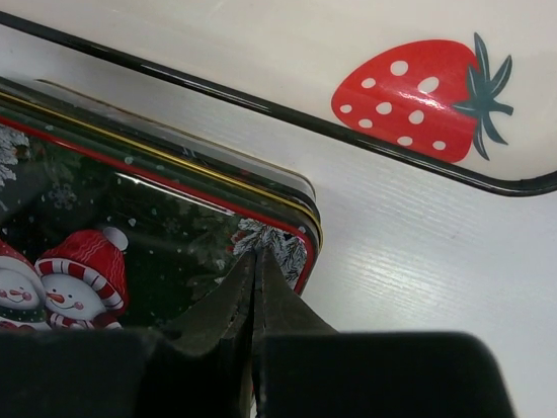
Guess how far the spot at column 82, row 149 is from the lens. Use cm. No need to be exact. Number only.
14
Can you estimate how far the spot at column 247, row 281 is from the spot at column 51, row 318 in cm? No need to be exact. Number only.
11
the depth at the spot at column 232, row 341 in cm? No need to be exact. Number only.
7
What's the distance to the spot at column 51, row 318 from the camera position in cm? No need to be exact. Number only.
17
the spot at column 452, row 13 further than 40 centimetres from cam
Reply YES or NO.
NO.
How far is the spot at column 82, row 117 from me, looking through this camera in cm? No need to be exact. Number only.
16
